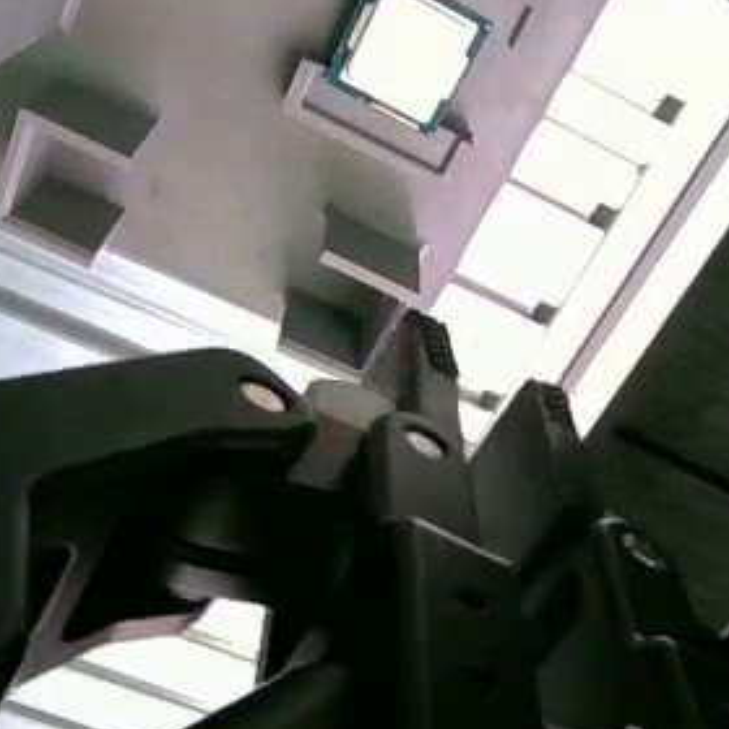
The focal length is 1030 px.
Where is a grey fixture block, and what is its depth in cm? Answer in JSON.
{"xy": [74, 141], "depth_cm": 29.1}
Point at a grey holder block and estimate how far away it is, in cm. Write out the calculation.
Location: (318, 102)
Endpoints: (292, 85), (451, 163)
Span in pixels = sqrt((451 - 292)^2 + (163 - 85)^2) = 177 px
Actual span: about 5.4 cm
Distance from the camera = focal length * actual span / span in pixels = 1030 * 5.4 / 177 = 31.4 cm
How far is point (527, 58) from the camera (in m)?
0.315
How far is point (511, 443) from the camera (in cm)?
15.5
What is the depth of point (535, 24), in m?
0.301
